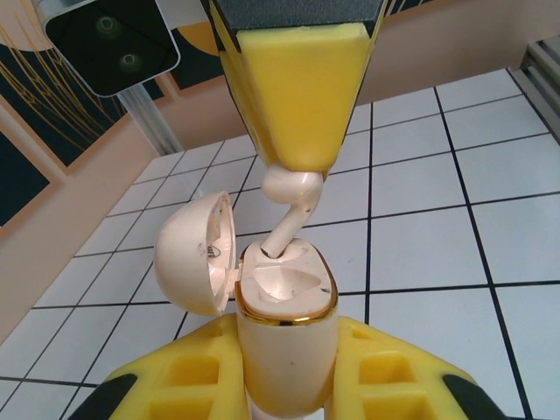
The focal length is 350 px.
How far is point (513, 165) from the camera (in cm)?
36.6
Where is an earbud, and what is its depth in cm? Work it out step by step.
Location: (298, 190)
Endpoints: (278, 255), (294, 172)
Size in pixels = sqrt((294 - 278)^2 + (255 - 172)^2) = 85 px
Real size: about 2.4 cm
Distance = focal length * real size / size in pixels = 350 * 2.4 / 85 = 9.9 cm
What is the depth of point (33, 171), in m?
0.55
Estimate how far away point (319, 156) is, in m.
0.10
